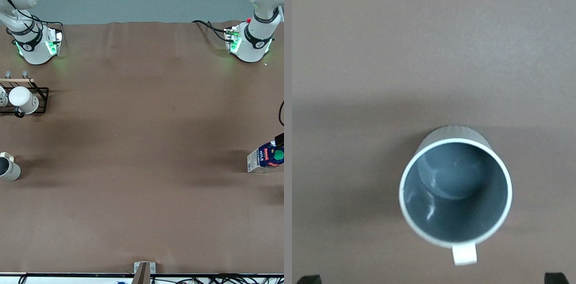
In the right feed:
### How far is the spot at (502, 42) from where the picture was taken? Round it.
~34 cm

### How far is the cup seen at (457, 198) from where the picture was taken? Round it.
~37 cm

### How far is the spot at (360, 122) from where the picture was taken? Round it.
~36 cm

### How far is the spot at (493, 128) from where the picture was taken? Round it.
~36 cm

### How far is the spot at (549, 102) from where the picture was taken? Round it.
~35 cm

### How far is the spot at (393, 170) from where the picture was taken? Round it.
~37 cm

